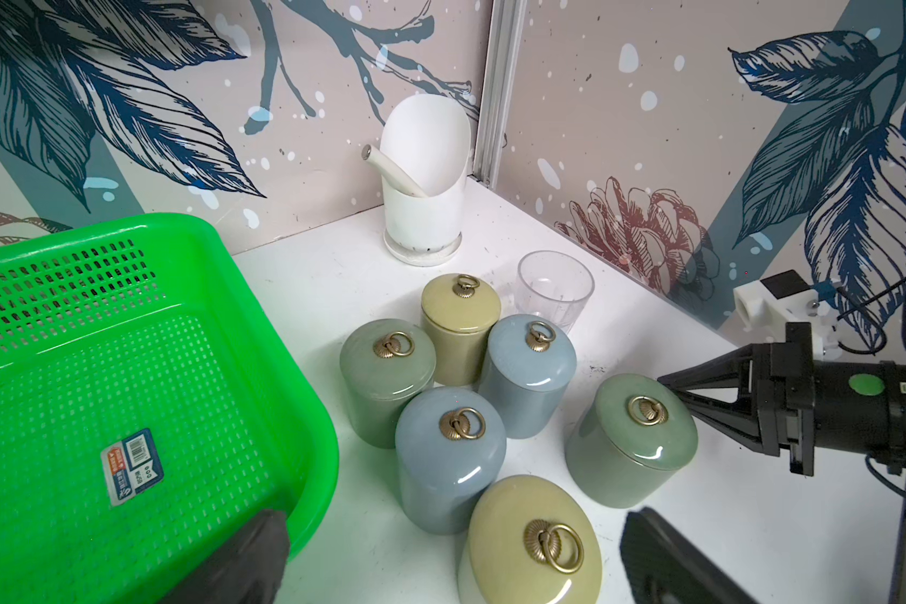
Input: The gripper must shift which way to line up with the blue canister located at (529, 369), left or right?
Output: Right
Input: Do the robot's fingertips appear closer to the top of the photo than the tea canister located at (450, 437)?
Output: No
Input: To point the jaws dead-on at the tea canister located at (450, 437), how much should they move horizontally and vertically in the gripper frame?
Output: Left by 0.4 centimeters, then down by 9.3 centimeters
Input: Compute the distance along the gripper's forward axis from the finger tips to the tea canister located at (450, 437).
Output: About 12.5 centimeters
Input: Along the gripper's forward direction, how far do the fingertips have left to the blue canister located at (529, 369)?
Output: About 18.9 centimeters
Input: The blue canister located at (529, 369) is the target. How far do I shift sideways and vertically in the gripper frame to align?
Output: Right by 6.1 centimeters, then down by 8.6 centimeters
